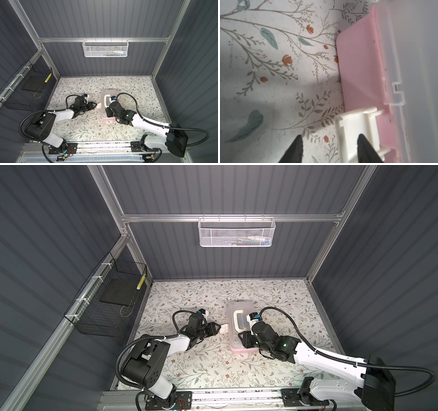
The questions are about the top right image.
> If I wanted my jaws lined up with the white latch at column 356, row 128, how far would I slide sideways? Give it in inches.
In the left-right direction, the white latch at column 356, row 128 is displaced from the claw by 1.1 inches to the right.
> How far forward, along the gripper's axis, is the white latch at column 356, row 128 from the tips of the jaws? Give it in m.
To be level with the white latch at column 356, row 128, the gripper must still advance 0.019 metres.
